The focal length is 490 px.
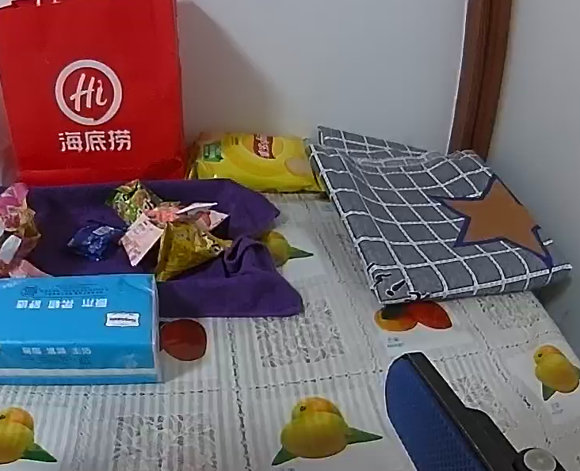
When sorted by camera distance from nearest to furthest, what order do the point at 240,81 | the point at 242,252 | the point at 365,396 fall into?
the point at 365,396 → the point at 242,252 → the point at 240,81

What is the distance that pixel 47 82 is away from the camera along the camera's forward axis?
514mm

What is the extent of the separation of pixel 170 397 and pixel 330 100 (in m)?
0.514

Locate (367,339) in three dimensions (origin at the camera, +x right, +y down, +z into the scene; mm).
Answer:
(73, 95, 442)

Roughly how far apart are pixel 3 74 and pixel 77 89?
0.320 feet

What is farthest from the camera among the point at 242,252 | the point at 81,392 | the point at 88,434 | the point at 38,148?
the point at 38,148

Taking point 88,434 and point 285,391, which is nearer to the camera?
point 88,434

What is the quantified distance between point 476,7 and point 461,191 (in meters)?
0.286

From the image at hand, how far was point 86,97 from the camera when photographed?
53.5 cm

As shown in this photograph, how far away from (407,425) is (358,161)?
62.3cm

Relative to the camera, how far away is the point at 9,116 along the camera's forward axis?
0.528 meters

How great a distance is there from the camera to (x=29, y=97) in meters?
0.519

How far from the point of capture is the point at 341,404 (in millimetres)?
384

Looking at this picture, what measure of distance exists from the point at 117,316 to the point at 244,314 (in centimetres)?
13.4

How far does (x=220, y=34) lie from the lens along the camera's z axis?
63.6 cm

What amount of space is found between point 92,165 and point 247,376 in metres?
0.354

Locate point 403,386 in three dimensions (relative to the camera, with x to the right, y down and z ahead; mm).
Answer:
(26, 33, 103)

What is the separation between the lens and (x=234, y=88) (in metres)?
0.685

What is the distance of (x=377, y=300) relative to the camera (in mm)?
495

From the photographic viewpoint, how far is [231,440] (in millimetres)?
345

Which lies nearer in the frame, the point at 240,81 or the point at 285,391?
the point at 285,391

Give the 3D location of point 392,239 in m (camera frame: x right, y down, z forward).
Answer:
(0.116, 0.005, 0.540)

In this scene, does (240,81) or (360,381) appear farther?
(240,81)
